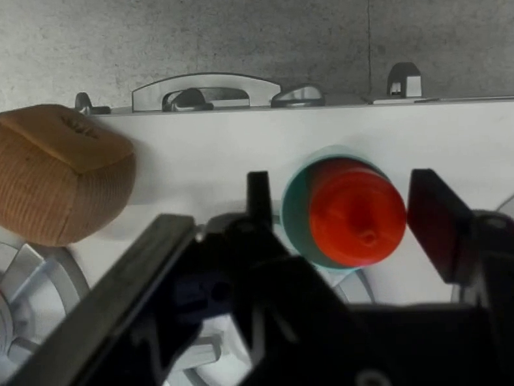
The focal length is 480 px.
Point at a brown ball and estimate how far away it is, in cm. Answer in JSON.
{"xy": [50, 174], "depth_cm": 21.5}
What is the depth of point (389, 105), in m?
0.255
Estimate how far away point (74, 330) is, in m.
0.086
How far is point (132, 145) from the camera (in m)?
0.262
